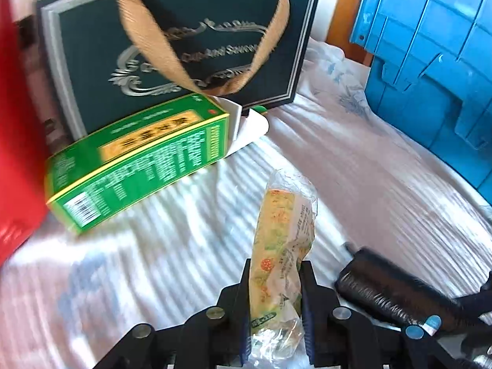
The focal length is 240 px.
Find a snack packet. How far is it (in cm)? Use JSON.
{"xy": [284, 233], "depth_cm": 10.8}
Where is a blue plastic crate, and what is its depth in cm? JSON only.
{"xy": [465, 98], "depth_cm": 18.1}
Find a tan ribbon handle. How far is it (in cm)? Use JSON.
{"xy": [140, 26], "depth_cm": 10.8}
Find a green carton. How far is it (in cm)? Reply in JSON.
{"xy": [103, 173], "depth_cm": 13.2}
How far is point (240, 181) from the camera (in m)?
0.211
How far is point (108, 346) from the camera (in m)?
0.110
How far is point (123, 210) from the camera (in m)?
0.170
